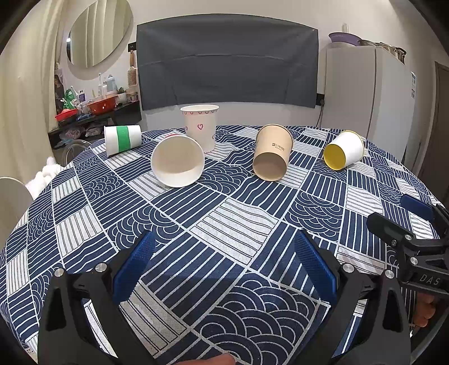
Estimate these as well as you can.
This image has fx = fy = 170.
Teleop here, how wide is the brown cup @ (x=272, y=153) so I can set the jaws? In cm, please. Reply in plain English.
The width of the brown cup @ (x=272, y=153) is 5.4 cm.
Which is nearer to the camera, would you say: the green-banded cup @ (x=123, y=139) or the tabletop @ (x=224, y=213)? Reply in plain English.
For the green-banded cup @ (x=123, y=139) versus the tabletop @ (x=224, y=213), closer to the camera is the tabletop.
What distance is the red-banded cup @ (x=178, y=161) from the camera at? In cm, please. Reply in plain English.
In camera coordinates, the red-banded cup @ (x=178, y=161) has a depth of 24.2 cm.
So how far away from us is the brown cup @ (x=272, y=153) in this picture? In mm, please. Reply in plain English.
The distance from the camera to the brown cup @ (x=272, y=153) is 226 mm.
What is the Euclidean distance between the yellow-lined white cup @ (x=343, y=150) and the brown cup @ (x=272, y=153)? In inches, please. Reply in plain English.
distance from the yellow-lined white cup @ (x=343, y=150) to the brown cup @ (x=272, y=153) is roughly 6.0 in
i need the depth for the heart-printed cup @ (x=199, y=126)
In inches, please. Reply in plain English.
In this image, the depth of the heart-printed cup @ (x=199, y=126) is roughly 11.8 in.
